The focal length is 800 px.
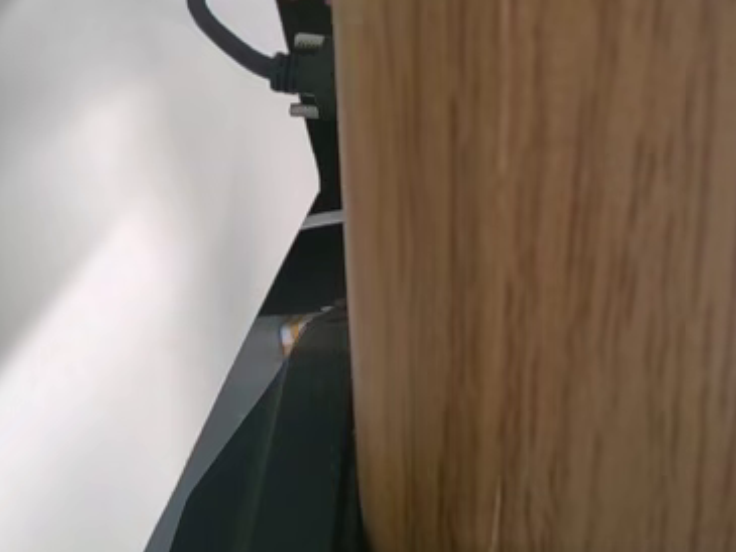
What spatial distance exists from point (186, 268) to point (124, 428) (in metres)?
0.101

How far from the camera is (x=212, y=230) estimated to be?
42.6cm

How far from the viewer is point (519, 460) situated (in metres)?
0.052

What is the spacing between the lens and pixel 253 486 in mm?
62

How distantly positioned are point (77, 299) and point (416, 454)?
0.257m

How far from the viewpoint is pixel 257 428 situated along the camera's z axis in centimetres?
6.8

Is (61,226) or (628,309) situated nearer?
(628,309)

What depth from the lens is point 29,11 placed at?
284mm

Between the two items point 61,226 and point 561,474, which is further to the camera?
point 61,226

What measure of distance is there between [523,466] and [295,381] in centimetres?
2.6

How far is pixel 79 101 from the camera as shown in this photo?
12.16 inches

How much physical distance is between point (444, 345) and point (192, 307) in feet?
1.150

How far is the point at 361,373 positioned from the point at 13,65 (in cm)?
25.6

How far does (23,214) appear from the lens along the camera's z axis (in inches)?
10.39

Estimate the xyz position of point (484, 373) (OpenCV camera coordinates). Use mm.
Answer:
(7, 6, 50)

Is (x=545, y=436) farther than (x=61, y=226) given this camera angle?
No

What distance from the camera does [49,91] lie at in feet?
0.949

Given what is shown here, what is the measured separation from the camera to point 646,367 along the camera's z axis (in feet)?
0.161

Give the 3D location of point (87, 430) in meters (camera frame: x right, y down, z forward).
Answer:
(-0.096, 0.053, 0.282)

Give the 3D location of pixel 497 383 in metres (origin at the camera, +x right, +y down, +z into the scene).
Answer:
(0.008, 0.007, 0.050)
